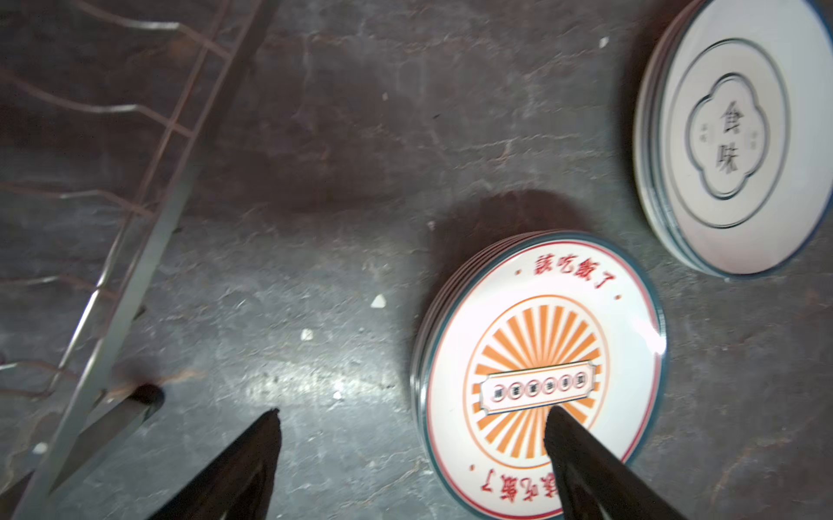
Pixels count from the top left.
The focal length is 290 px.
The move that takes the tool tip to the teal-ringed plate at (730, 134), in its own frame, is twenty-five centimetres right, seven centimetres up and eighteen centimetres forward.
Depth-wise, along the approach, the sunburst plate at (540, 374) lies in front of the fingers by eight centimetres.
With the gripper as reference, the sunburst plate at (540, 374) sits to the right.
